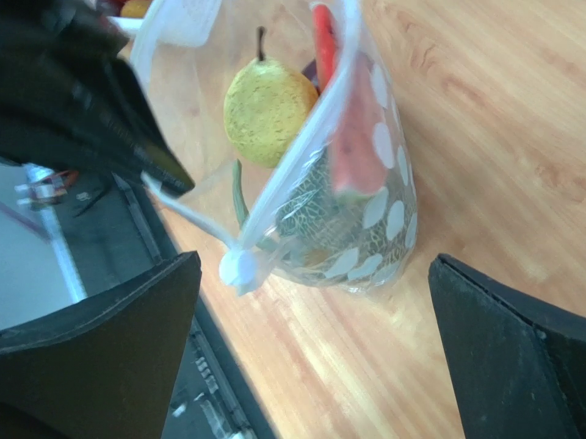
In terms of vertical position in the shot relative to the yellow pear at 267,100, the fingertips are further down.
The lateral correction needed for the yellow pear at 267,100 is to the left.
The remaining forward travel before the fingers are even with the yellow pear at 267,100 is 0.145 m.
